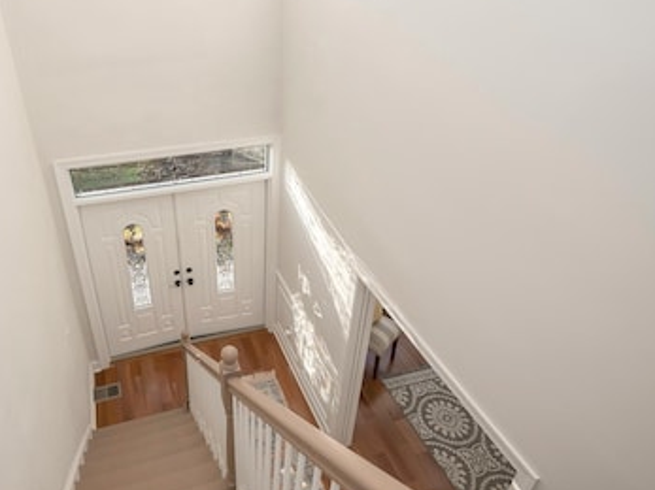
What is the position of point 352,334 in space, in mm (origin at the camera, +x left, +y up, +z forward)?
(-126, -576, 3356)

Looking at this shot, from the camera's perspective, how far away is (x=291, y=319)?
4.73 metres

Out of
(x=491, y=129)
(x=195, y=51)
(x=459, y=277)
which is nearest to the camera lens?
(x=491, y=129)

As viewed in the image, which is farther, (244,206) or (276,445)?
(244,206)

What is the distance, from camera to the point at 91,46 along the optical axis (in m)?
3.05

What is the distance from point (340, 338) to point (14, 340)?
2083mm

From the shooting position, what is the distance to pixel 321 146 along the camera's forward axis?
3.28m

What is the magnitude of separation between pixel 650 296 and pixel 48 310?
3.17 metres

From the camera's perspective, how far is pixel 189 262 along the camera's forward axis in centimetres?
463

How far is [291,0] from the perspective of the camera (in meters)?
3.26

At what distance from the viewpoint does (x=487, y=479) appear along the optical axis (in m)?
4.09

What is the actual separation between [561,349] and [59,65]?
10.5 feet

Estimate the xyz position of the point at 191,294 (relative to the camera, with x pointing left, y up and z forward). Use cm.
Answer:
(138, -50, 484)

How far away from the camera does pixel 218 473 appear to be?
8.80 feet

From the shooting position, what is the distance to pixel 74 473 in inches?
121

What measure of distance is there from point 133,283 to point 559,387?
372 centimetres

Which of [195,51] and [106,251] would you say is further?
[106,251]

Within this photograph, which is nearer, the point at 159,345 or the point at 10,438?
the point at 10,438

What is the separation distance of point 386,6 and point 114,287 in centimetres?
344

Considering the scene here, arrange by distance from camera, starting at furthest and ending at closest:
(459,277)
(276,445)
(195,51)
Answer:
(195,51)
(459,277)
(276,445)

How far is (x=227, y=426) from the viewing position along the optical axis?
2149 mm

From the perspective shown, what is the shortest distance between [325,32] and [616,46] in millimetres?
1798

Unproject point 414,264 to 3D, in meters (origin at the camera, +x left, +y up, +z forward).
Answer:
(-0.38, -0.09, 2.49)
